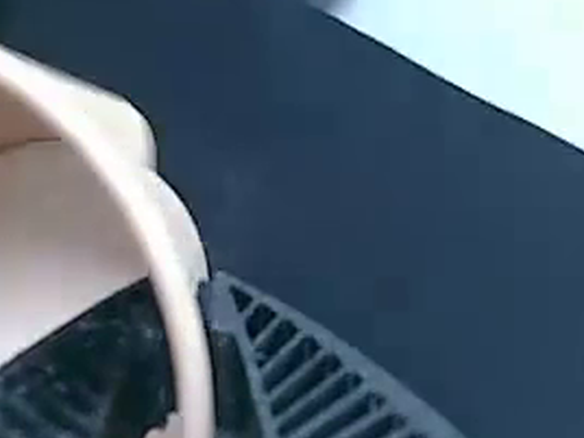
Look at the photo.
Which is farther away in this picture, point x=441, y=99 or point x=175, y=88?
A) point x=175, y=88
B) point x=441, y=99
B

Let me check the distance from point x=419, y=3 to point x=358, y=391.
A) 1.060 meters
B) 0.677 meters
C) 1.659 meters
A

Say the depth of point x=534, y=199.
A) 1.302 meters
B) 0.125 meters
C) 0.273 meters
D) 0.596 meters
D

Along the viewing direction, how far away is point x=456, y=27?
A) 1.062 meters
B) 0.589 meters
A

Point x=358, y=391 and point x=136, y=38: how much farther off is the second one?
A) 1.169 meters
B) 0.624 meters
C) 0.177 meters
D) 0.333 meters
D

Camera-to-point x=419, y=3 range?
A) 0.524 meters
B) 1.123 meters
B

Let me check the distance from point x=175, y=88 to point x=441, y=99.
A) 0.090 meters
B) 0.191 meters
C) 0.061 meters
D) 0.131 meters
B

